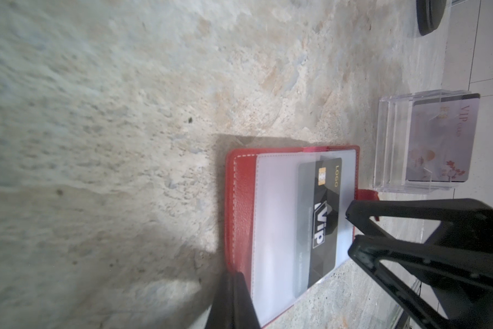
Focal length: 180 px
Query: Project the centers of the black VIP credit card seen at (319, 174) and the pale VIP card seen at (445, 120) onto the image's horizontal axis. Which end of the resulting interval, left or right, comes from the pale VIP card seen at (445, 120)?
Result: right
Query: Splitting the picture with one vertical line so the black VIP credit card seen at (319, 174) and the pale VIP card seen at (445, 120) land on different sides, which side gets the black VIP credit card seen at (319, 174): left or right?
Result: left
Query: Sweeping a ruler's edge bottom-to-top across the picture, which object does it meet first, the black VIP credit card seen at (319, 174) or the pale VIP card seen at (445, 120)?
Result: the black VIP credit card
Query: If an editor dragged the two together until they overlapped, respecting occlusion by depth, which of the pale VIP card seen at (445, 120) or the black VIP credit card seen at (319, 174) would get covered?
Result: the pale VIP card
